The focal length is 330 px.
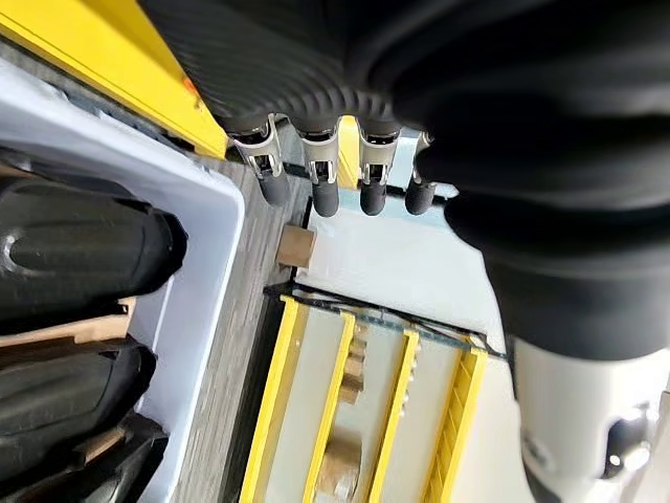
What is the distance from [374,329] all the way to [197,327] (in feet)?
3.759

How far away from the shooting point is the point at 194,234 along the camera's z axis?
50.7 centimetres

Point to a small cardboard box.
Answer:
[296,246]

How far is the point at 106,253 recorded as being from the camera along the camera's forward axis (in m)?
0.359

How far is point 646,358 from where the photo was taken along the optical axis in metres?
0.054

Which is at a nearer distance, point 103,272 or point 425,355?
point 103,272

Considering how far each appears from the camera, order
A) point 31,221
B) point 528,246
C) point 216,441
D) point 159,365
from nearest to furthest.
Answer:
point 528,246 → point 31,221 → point 159,365 → point 216,441

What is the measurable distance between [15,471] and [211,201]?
14.31 inches

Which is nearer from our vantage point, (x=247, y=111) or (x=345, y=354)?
(x=247, y=111)

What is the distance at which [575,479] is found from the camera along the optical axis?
65 millimetres

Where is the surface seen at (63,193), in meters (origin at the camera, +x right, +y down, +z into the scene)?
(-0.248, -0.070, 0.292)

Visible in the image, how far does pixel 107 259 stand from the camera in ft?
1.190

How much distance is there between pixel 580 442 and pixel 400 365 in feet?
5.152

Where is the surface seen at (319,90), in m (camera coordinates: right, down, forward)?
(-0.005, -0.042, 0.076)

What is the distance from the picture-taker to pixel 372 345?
1.575 meters

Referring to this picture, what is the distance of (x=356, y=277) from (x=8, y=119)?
153.5 cm

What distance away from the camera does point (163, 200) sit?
47.3 centimetres

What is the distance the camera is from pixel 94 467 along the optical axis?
36.2 centimetres
